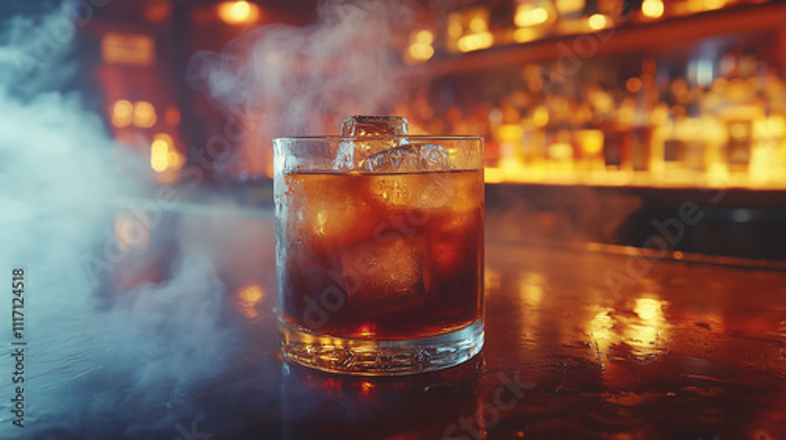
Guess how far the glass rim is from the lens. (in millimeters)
Roughly 373 millimeters
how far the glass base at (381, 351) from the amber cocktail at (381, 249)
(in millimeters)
Roughly 42 millimeters
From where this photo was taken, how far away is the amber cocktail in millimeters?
Roughly 384 millimeters
